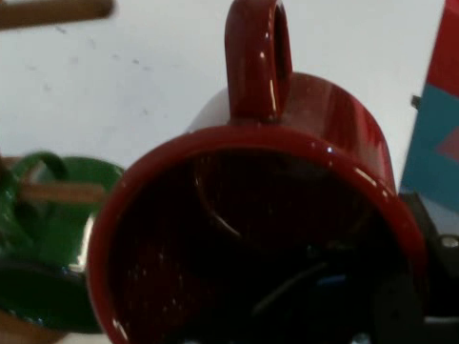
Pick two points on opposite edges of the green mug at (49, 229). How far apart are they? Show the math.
Physical span ≈ 10.1 cm
Edge pixels: (35, 323), (60, 158)
Apparent span = √((60 - 35)² + (323 - 158)²) = 167 px
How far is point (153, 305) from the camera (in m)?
0.167
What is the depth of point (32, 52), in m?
0.505
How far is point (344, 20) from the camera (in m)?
0.614
